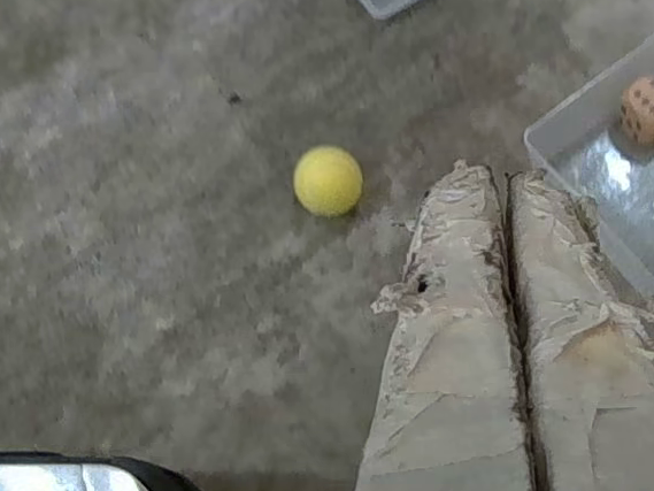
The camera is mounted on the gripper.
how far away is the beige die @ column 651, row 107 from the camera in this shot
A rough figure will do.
655 mm
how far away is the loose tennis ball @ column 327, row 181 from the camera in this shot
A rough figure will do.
697 mm
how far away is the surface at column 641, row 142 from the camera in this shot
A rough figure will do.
678 mm
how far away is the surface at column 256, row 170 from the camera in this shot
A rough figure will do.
784 mm
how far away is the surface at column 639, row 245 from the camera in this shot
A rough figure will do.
666 mm
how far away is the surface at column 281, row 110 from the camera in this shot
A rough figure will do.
801 mm
